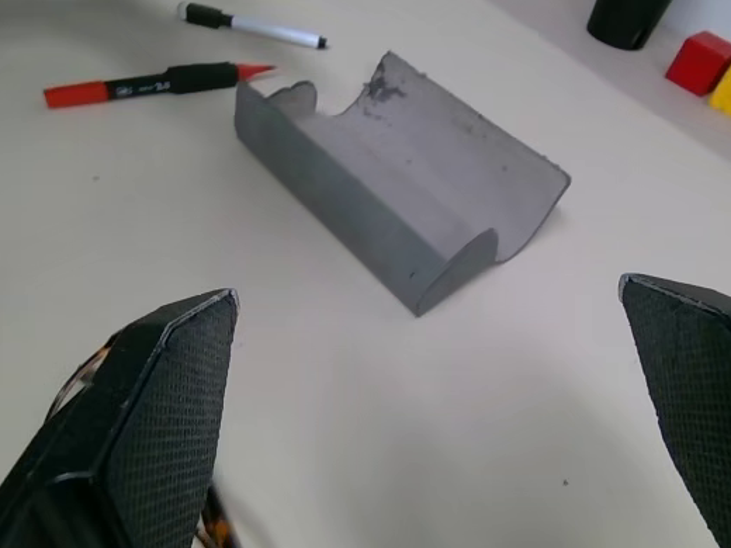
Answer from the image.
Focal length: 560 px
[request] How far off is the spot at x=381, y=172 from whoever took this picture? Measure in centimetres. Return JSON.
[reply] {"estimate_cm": 31.8}
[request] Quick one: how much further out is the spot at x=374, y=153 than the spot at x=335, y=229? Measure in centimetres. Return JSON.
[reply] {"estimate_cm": 5.4}
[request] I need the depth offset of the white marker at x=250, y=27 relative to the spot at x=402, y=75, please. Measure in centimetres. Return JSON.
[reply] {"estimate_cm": 6.4}
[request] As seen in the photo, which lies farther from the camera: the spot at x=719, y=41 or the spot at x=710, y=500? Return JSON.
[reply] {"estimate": "spot at x=719, y=41"}
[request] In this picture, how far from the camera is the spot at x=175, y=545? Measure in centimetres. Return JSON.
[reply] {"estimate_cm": 7.2}
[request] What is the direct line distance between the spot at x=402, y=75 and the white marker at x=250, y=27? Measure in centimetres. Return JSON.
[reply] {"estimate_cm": 13.6}
